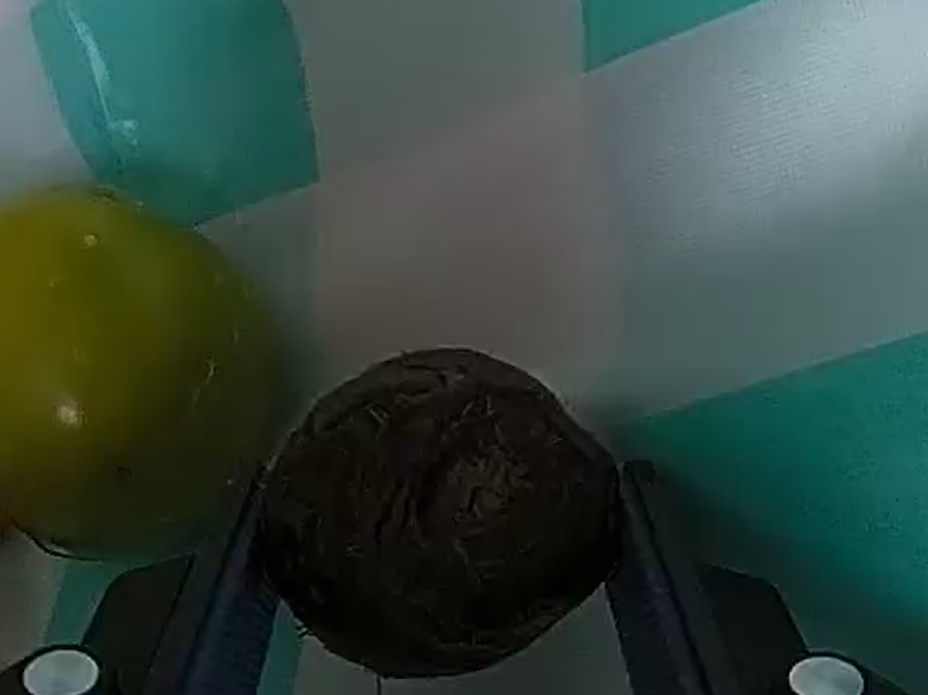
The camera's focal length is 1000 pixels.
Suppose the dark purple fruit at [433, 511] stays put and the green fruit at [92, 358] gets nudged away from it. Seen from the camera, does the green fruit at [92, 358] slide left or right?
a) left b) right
a
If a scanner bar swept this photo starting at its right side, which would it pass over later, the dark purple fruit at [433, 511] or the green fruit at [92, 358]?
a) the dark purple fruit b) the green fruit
b
